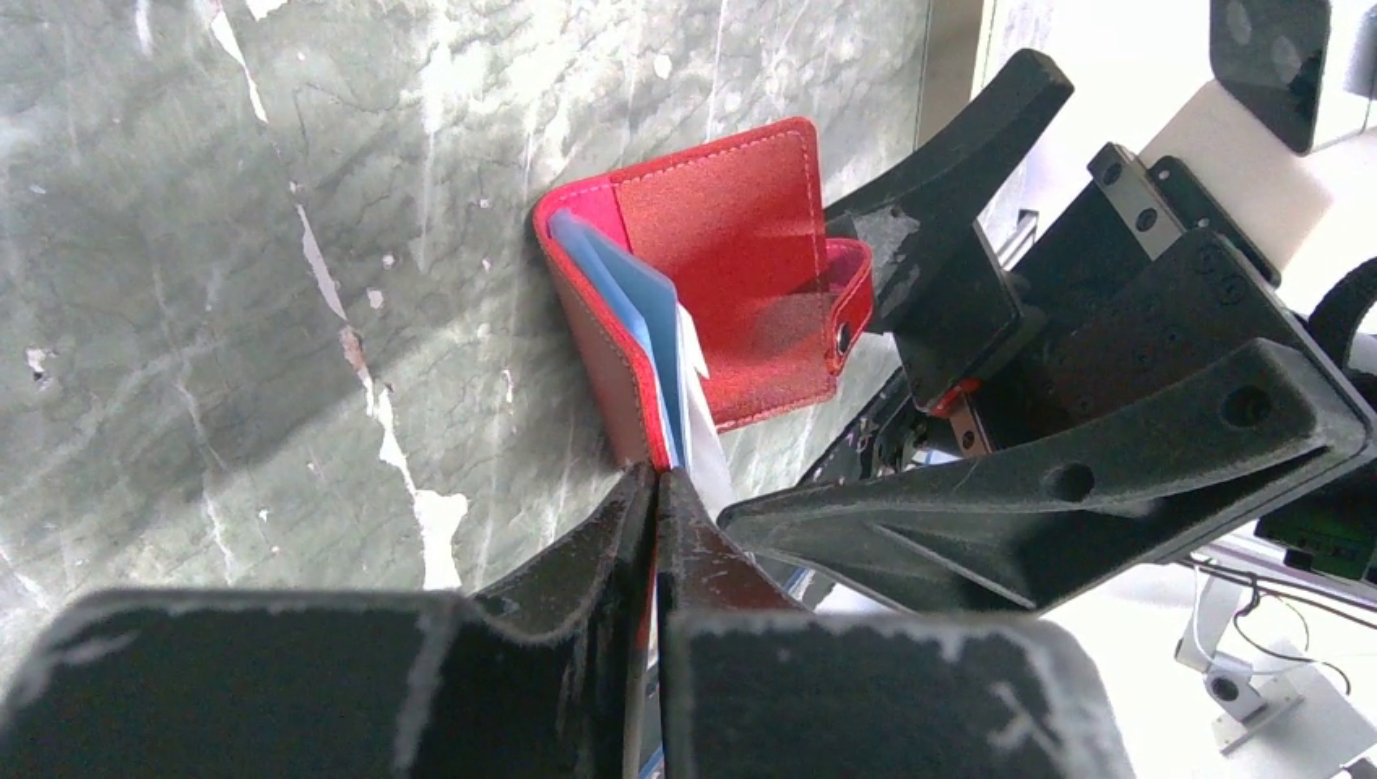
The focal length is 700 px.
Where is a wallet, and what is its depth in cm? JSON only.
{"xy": [710, 210], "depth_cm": 19.8}
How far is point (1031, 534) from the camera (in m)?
0.17
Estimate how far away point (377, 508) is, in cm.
17.2
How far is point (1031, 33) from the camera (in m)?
0.51
